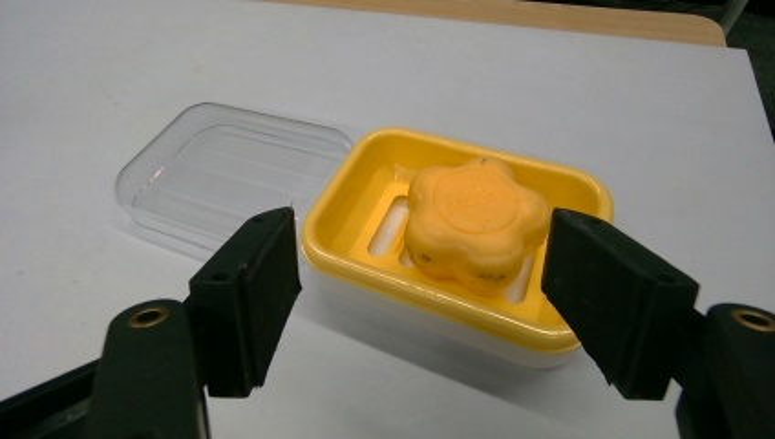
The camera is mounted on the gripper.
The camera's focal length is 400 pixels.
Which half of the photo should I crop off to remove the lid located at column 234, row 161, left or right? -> left
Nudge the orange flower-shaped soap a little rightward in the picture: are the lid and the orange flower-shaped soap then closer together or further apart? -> further apart
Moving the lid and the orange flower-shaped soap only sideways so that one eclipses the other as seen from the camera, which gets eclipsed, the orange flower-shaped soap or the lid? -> the lid
